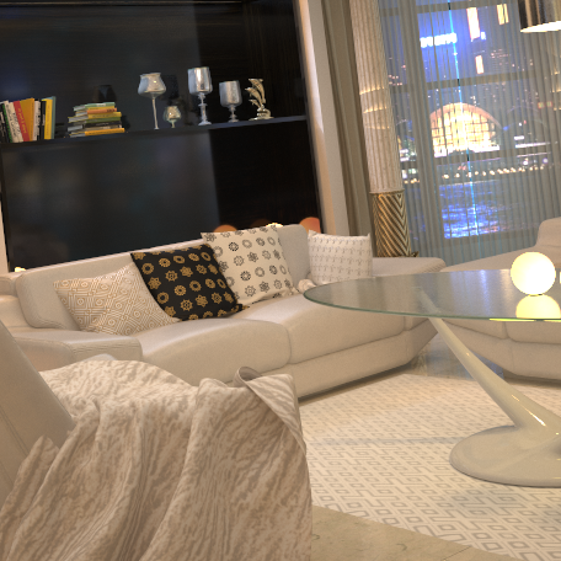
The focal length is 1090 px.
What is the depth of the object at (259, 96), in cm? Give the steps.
Edges: (253, 78), (262, 119)
Physical size ~ 29.8 cm
Apparent size = sqrt((262 - 253)**2 + (119 - 78)**2) = 42 px
Depth = focal length * physical size / apparent size = 1090 * 29.8 / 42 = 773.4 cm
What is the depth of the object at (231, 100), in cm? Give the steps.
Edges: (229, 81), (234, 121)
Physical size ~ 28.9 cm
Apparent size = sqrt((234 - 229)**2 + (121 - 81)**2) = 40 px
Depth = focal length * physical size / apparent size = 1090 * 28.9 / 40 = 787.5 cm
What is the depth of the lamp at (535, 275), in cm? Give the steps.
Edges: (510, 272), (555, 272)
Physical size ~ 15.5 cm
Apparent size = 555 - 510 = 45 px
Depth = focal length * physical size / apparent size = 1090 * 15.5 / 45 = 375.4 cm
